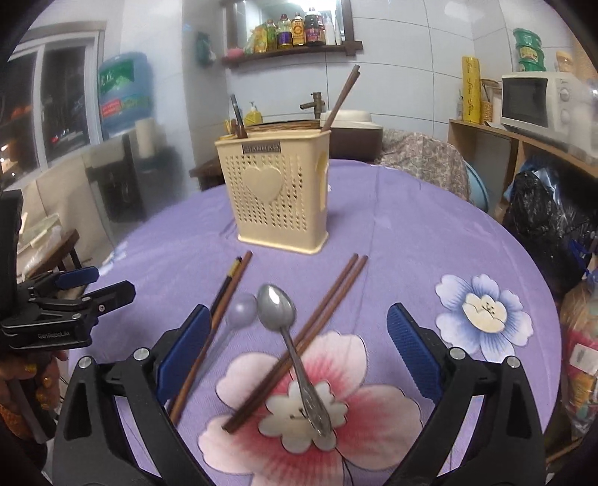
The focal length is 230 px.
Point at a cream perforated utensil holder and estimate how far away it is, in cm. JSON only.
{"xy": [280, 194], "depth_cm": 27.6}
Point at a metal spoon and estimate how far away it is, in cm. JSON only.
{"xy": [287, 337], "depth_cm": 19.6}
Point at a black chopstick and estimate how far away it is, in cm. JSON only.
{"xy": [222, 291], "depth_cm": 25.1}
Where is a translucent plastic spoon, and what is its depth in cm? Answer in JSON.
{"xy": [241, 312], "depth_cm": 21.9}
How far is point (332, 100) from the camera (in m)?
1.054
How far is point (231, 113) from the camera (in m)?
1.175
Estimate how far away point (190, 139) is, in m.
0.904
